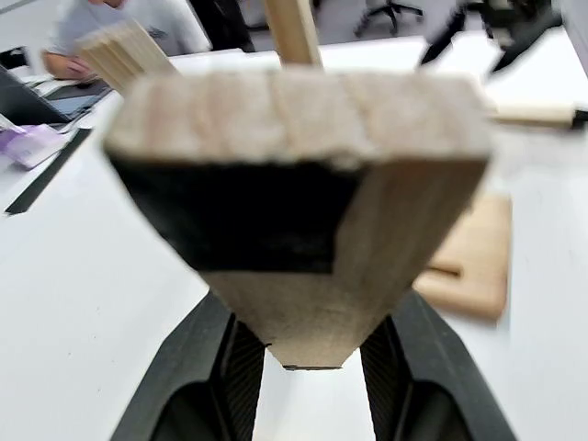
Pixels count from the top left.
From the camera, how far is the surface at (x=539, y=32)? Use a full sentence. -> The surface at (x=539, y=32) has a depth from the camera of 10.0 in.
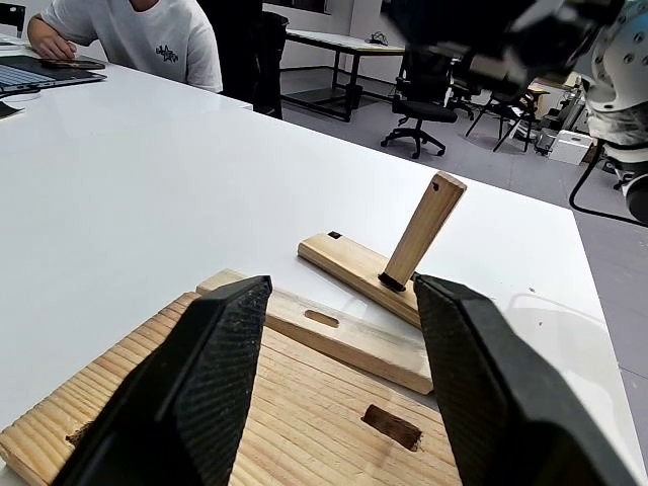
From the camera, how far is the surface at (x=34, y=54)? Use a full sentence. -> The surface at (x=34, y=54) has a depth from the camera of 33.9 in.
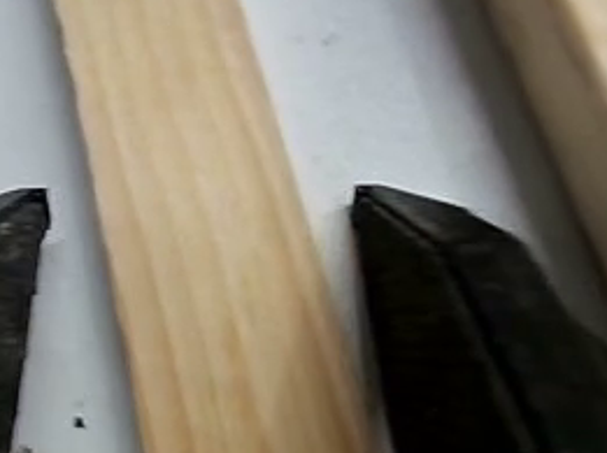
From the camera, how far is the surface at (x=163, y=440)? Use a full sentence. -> The surface at (x=163, y=440) has a depth from the camera of 3.4 in.
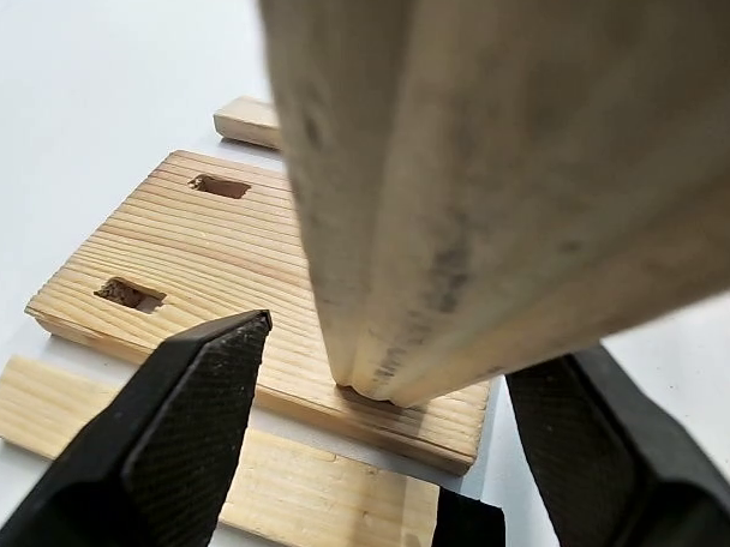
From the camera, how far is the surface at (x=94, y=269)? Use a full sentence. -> The surface at (x=94, y=269) has a depth from the camera of 7.0 in.
